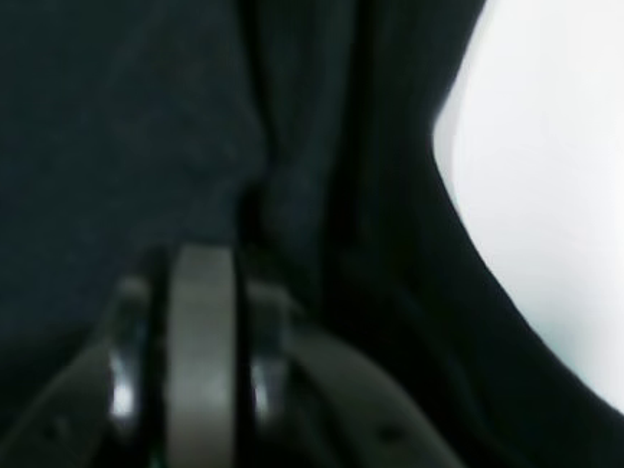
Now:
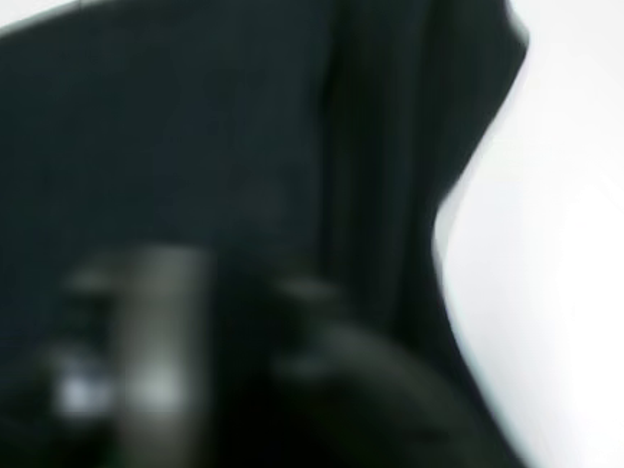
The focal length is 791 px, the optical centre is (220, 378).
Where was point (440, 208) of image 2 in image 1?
[436, 115]
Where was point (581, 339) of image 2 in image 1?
[617, 225]
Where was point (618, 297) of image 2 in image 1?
out of view
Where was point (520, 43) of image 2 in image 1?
out of view
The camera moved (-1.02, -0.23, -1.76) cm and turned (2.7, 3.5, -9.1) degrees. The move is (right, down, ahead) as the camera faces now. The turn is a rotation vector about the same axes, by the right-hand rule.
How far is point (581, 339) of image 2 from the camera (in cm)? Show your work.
In image 1: (617, 225)
Lens distortion: small
Without the rotation = (617, 225) rotated by (-2.7, -3.5, 9.1) degrees = (572, 326)
Shift in y = 326 − 339 = -13 px
Pixels from centre = 326 − 378 = -52 px
Depth = (focal length × move down − pixels from centre × move ahead) ÷ shift = (791 × (-0.23) − (-52) × (-1.76)) ÷ (-13) = (-181.93 − 91.52) ÷ (-13) = -273.45 ÷ (-13) = 21.0 cm
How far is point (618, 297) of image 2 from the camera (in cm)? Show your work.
In image 1: out of view, so can't triangulate
Depth ≈ 20.8 cm
